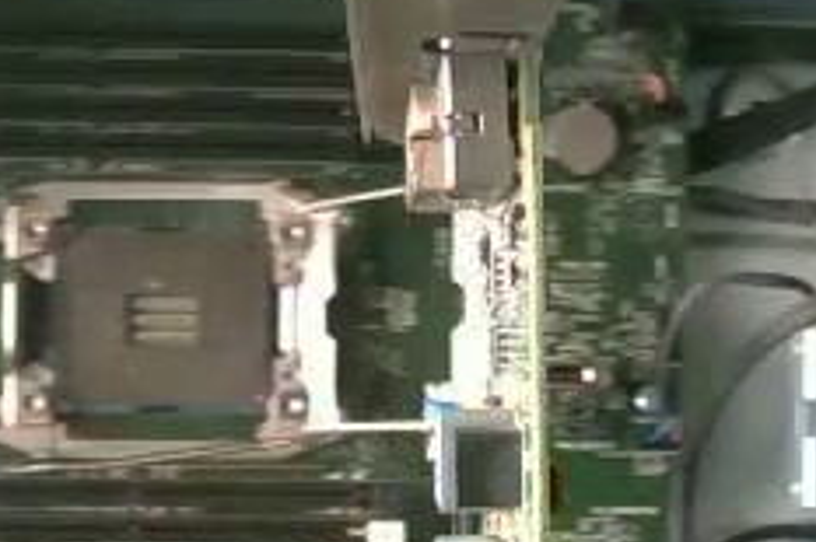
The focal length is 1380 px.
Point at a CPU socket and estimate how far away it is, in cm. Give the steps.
Location: (166, 302)
Endpoints: (1, 318), (323, 318)
Size in pixels = 323 − 1 = 322 px
Real size ≈ 8.7 cm
Distance = focal length × real size ÷ size in pixels = 1380 × 8.7 ÷ 322 = 37.3 cm
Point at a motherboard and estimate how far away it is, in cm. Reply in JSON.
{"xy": [47, 382], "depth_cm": 37.5}
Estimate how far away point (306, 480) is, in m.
0.376
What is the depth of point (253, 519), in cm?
37.6
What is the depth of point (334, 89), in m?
0.376
